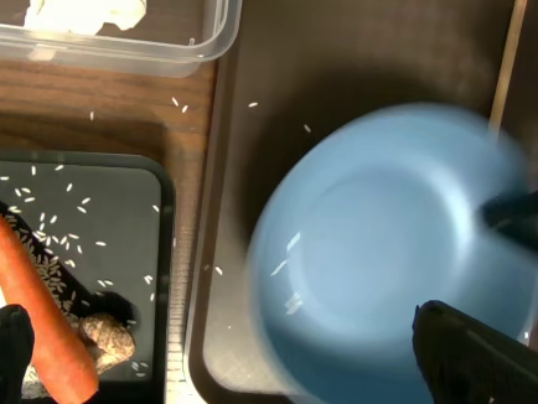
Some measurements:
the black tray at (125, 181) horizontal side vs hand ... left
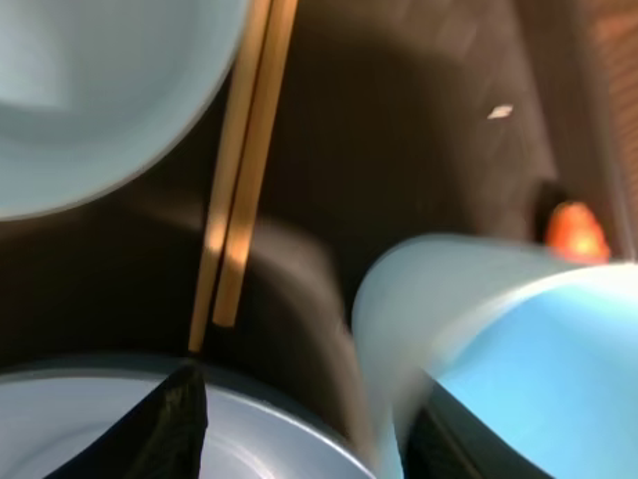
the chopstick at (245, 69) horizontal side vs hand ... left
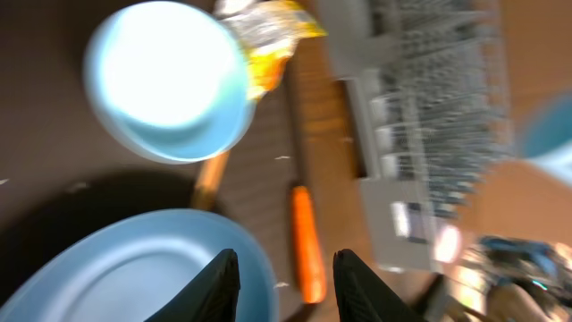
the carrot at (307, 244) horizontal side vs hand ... right
